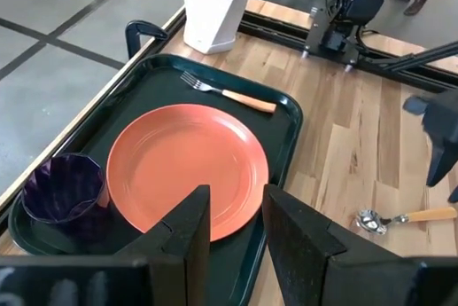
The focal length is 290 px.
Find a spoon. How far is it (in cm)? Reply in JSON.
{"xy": [369, 221], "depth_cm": 44.5}
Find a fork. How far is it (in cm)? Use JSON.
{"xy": [261, 105], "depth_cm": 57.0}
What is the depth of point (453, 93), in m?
0.308
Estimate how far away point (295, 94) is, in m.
0.619
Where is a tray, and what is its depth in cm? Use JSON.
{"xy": [151, 88], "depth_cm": 58.8}
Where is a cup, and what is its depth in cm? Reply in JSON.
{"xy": [65, 199], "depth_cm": 39.3}
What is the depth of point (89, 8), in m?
2.260
